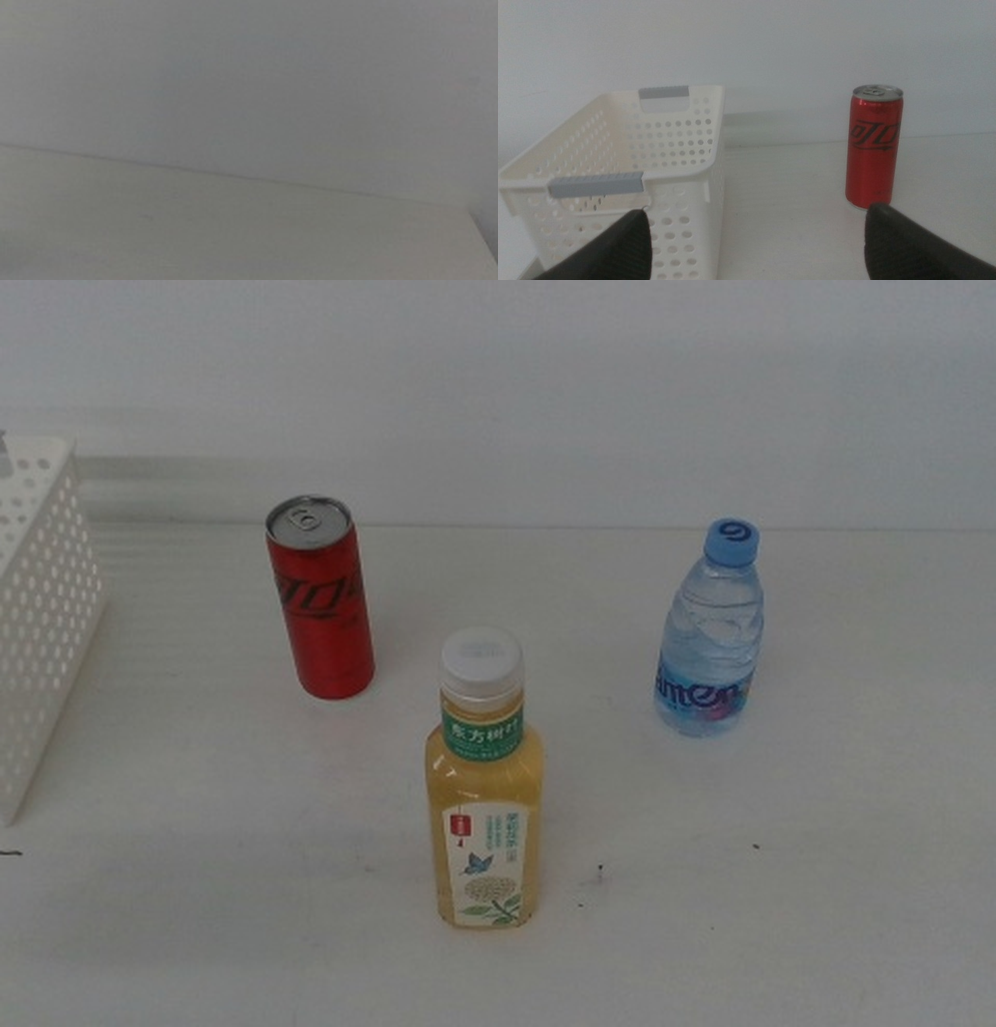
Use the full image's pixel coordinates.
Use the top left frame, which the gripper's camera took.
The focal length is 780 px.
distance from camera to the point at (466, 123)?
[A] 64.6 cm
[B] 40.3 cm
[A] 64.6 cm
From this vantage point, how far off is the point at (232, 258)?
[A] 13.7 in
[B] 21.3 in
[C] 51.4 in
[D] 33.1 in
[B] 21.3 in
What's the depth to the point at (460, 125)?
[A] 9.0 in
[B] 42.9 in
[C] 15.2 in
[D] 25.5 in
[D] 25.5 in
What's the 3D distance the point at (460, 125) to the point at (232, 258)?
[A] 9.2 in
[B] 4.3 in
[A] 9.2 in
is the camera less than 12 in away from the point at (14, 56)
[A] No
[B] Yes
[A] No
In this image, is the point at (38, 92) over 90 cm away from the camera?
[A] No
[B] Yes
[A] No
